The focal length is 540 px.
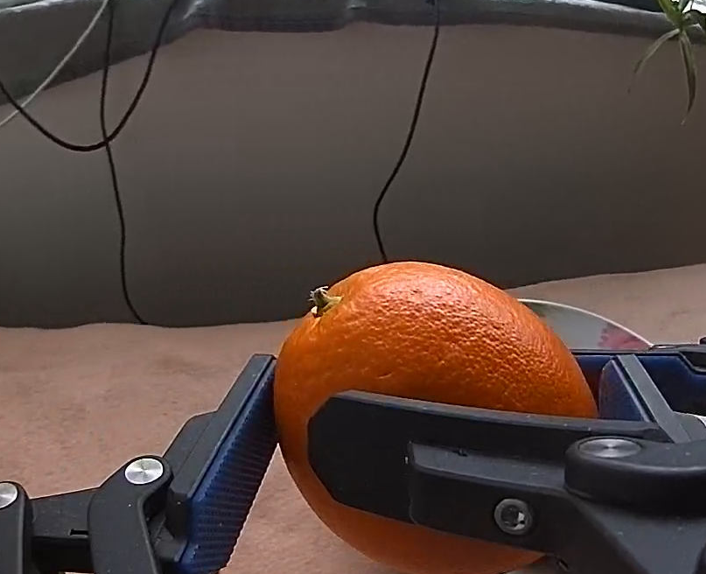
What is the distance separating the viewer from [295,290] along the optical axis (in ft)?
1.63

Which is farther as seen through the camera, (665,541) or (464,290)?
(464,290)

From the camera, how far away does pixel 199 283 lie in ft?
1.56

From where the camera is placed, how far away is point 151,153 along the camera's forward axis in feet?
1.32

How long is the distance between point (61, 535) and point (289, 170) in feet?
1.27

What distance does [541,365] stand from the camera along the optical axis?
9.4 centimetres

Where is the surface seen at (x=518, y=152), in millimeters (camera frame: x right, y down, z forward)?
(150, -122, 463)

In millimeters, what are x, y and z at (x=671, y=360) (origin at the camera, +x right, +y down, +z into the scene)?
(73, 19, 109)

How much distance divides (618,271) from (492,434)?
0.59 m

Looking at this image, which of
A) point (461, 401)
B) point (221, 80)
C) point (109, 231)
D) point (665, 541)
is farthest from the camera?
point (109, 231)

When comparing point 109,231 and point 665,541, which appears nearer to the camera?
point 665,541

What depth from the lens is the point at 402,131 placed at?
43.2cm

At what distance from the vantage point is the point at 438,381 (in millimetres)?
88

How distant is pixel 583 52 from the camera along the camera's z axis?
0.42 m

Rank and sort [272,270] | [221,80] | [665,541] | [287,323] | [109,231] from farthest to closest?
[272,270]
[109,231]
[221,80]
[287,323]
[665,541]

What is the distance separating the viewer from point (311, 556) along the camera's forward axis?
217mm

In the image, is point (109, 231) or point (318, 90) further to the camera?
point (109, 231)

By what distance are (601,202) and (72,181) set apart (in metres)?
0.51

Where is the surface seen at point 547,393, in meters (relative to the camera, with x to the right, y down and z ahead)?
(0.034, 0.020, 0.091)

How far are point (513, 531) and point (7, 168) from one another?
0.48 m

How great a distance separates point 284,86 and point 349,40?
2.41 inches

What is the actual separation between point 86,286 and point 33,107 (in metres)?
0.17

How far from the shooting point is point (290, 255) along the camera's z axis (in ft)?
1.56
